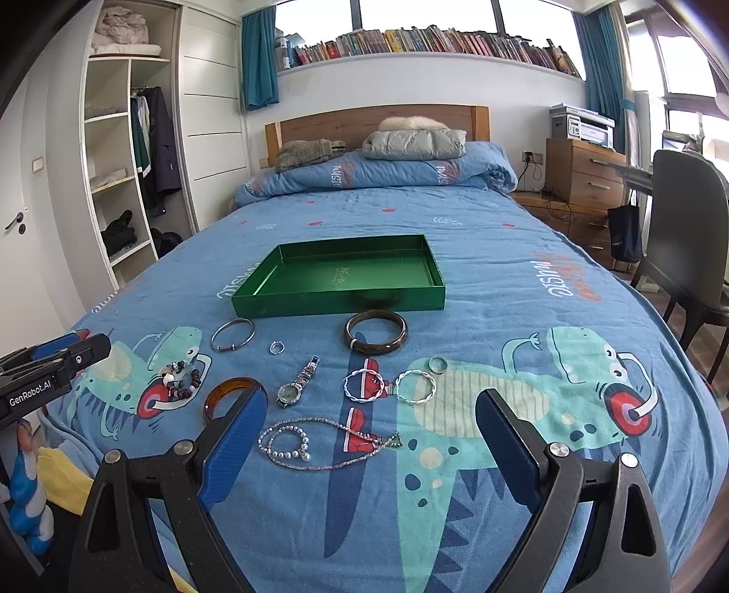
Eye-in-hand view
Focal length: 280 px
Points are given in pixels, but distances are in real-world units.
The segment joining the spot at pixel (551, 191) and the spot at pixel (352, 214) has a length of 156.1 centimeters.
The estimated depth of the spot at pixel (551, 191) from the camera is 153.1 centimeters.
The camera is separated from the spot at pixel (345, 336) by 32.2 centimeters.
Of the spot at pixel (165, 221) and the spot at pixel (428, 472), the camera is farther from the spot at pixel (165, 221).
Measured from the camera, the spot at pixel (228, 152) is 159.2 centimeters away.
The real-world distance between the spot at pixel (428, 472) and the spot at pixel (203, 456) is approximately 18.1 centimeters.
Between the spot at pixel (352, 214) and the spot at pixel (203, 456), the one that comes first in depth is the spot at pixel (203, 456).
